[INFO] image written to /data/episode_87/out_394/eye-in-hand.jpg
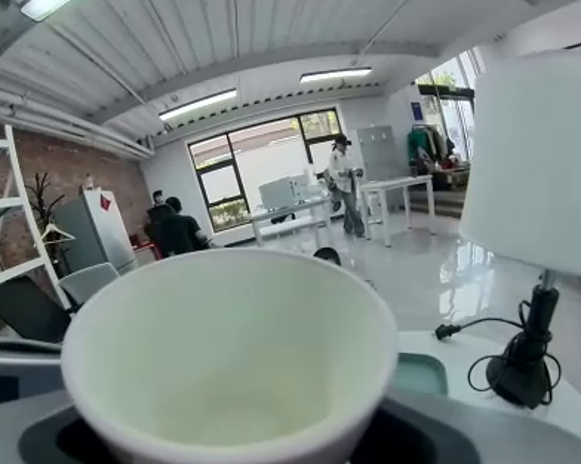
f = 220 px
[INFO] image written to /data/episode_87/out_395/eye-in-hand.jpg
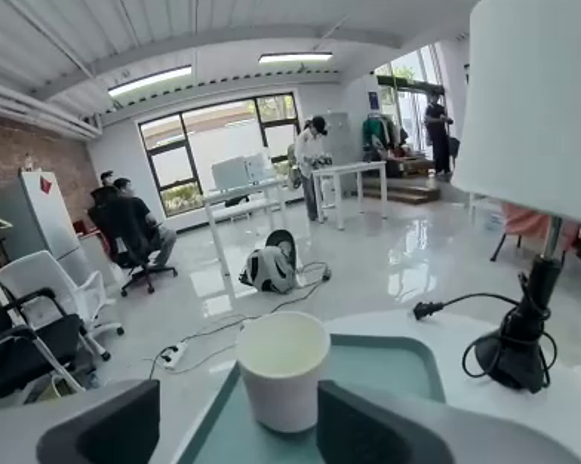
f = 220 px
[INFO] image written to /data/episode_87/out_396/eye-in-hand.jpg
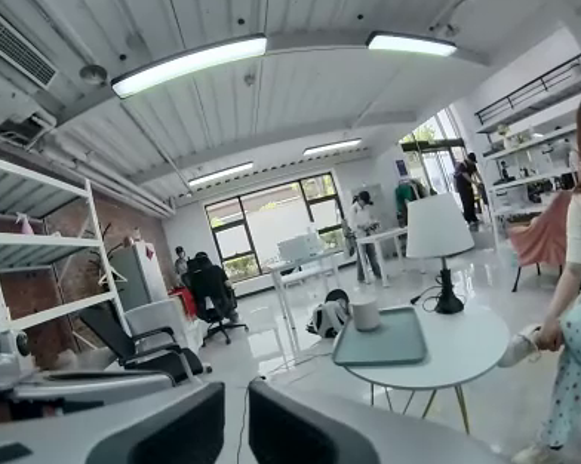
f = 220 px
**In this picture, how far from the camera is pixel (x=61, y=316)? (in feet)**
Approx. 3.9 feet

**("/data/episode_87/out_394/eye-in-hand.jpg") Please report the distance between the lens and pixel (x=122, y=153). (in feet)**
Approx. 11.2 feet

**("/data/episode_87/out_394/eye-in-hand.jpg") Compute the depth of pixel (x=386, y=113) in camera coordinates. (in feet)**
Approx. 16.8 feet

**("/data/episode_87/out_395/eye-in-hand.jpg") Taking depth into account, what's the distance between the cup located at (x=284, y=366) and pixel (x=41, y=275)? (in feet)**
Approx. 4.9 feet

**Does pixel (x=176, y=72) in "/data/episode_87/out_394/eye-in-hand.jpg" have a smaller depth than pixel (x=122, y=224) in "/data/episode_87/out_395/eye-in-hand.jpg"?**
No

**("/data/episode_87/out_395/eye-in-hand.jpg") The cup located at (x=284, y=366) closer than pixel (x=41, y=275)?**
Yes

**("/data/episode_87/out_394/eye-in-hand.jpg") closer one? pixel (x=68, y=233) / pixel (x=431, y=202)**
Pixel (x=68, y=233)

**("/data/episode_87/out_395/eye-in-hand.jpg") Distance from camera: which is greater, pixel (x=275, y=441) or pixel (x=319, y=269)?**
Pixel (x=319, y=269)

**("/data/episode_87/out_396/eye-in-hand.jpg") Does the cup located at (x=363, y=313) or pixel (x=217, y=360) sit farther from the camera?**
Pixel (x=217, y=360)

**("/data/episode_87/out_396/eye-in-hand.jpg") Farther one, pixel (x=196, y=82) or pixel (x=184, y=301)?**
Pixel (x=184, y=301)

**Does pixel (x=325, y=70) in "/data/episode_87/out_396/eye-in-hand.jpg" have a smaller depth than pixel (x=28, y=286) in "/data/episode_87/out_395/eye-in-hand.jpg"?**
No

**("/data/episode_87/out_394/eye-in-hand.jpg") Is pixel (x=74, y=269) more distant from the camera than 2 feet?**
Yes

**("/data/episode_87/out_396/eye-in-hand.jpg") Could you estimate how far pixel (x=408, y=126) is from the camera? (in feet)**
Approx. 15.4 feet

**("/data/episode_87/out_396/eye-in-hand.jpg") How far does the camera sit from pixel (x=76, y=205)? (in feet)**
Approx. 6.2 feet

